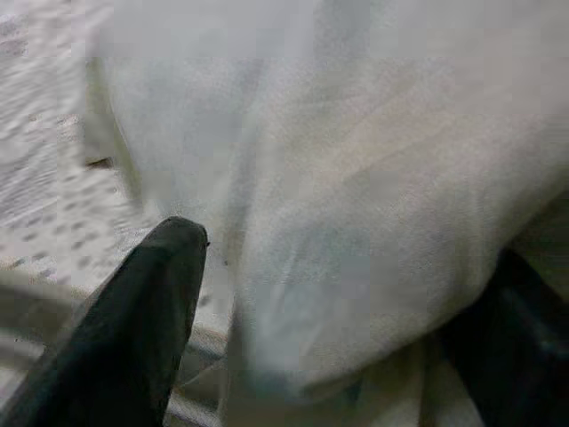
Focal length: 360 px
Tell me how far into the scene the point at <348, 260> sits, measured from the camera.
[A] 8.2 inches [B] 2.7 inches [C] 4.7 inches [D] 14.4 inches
B

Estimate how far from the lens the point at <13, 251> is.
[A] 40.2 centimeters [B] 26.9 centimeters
B

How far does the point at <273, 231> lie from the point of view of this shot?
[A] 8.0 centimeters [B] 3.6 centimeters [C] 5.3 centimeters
A

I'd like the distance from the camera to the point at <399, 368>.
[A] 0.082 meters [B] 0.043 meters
A

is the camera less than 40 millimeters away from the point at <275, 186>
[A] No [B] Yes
A

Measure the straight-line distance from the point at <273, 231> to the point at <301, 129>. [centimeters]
2.4 centimeters

